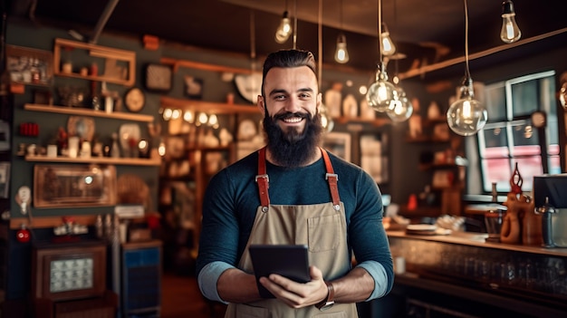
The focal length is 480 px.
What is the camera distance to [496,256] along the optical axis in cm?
320

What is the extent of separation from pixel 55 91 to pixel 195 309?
2848mm

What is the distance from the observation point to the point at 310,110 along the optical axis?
1777mm

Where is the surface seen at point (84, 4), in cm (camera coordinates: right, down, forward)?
(-192, -149, 468)

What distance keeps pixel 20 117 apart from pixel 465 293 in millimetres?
4357

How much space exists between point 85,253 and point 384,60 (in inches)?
138

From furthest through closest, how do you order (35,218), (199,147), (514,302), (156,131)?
(199,147)
(156,131)
(35,218)
(514,302)

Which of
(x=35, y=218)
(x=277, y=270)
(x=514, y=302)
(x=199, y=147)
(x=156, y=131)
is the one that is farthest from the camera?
(x=199, y=147)

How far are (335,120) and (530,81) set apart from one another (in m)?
2.70

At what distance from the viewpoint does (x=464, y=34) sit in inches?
219

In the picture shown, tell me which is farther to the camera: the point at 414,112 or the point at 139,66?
the point at 414,112

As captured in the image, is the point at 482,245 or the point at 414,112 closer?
the point at 482,245

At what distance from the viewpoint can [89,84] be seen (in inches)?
205

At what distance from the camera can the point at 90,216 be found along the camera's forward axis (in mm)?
5070

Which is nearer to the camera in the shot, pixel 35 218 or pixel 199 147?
pixel 35 218

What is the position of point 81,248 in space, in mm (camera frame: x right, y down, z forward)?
(-1883, 838, 4531)

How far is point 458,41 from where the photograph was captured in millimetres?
5785

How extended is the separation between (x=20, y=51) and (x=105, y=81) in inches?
33.2

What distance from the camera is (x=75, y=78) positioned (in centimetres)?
512

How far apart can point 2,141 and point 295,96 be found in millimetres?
4171

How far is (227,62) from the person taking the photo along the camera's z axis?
20.8 feet

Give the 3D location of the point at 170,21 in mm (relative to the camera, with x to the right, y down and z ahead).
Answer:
(-1195, -1459, 5141)

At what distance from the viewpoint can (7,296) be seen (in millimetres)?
4703
